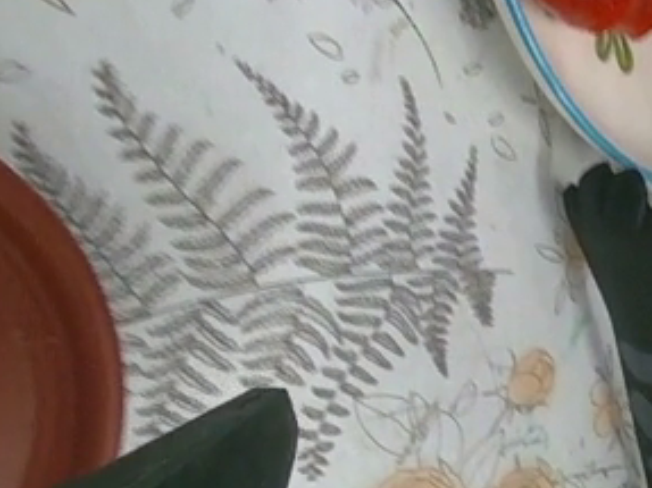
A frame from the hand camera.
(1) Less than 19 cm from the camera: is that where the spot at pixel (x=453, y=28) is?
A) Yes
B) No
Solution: B
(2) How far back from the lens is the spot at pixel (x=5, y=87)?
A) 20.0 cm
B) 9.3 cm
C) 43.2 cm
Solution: A
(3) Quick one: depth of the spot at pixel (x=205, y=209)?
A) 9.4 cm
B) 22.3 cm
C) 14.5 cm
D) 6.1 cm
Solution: B
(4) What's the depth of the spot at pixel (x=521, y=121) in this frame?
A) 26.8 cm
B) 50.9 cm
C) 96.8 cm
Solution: A
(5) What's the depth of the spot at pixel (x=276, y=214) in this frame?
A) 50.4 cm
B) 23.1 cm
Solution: B
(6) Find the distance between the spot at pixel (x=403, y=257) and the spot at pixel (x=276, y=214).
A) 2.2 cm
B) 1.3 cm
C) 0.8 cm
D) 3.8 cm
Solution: D
